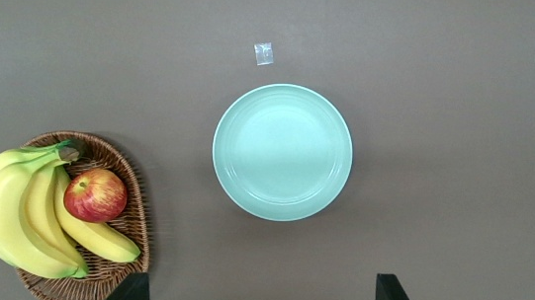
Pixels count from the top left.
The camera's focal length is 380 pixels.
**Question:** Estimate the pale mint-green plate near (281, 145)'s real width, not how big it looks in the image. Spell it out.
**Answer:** One hundred ninety-seven millimetres

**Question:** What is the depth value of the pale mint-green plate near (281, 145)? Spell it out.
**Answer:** Five hundred sixty millimetres

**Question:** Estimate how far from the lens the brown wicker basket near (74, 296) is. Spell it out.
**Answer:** Five hundred eighty millimetres

